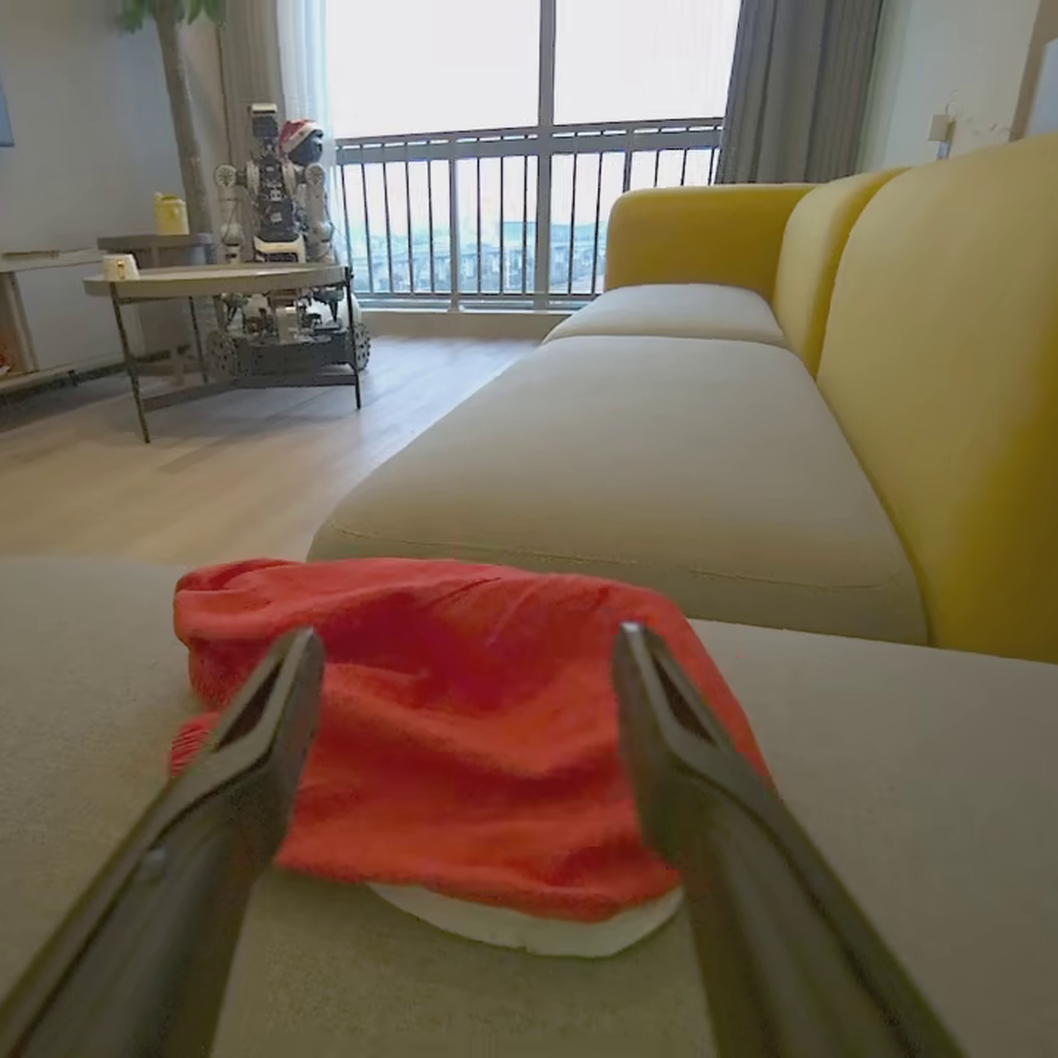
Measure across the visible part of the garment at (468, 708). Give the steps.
True size ≈ 12.9 cm
Edges: (441, 930), (486, 565)
Size in pixels = √((486 − 441)² + (930 − 565)²) = 368 px
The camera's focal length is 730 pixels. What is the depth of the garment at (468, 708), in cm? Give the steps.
Depth = focal length × true size ÷ size in pixels = 730 × 12.9 ÷ 368 = 25.6 cm
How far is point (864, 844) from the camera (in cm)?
26.6
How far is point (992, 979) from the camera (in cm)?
21.6
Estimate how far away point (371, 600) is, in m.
0.29
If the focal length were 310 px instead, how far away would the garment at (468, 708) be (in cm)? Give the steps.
Depth = focal length × true size ÷ size in pixels = 310 × 12.9 ÷ 368 = 10.9 cm
